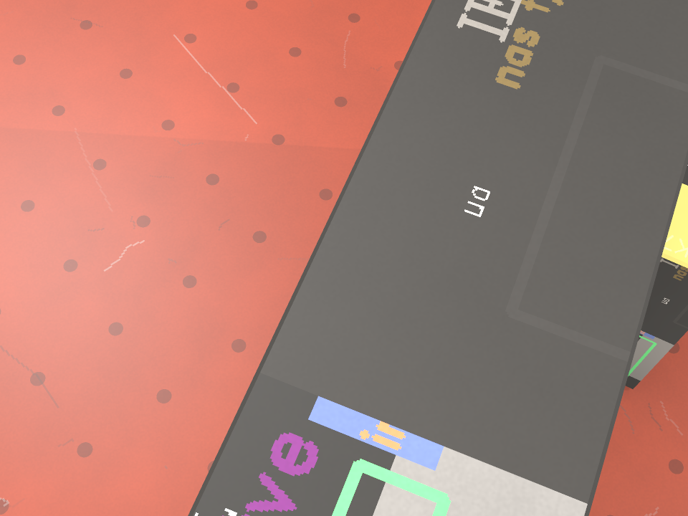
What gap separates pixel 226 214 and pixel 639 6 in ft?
0.620

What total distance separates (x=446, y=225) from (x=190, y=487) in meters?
0.170

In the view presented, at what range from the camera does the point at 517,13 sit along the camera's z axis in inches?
7.40

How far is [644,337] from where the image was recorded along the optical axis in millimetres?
290

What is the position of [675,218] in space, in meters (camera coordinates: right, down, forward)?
(0.088, -0.010, 0.257)

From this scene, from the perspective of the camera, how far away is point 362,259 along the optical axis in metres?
0.162

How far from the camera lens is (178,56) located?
37.7 centimetres

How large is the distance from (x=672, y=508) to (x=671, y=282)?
0.284ft

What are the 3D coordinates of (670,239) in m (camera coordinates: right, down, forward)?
(0.086, -0.005, 0.254)

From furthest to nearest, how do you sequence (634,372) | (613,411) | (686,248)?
(634,372), (686,248), (613,411)

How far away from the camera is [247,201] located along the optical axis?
1.145ft

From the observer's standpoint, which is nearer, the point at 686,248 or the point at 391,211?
the point at 391,211

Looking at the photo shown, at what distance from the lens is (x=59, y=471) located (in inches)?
11.90

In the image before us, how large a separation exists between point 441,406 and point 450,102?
0.059 m

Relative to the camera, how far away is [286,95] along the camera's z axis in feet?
1.217

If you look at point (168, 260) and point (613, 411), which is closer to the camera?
point (613, 411)

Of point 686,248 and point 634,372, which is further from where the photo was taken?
point 634,372

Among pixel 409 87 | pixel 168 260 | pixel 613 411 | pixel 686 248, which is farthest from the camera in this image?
pixel 168 260

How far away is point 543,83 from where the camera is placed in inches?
7.11

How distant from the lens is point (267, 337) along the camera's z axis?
0.326 meters

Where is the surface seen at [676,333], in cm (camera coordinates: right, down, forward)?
(9.7, 2.2, 28.0)

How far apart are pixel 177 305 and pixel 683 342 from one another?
174mm
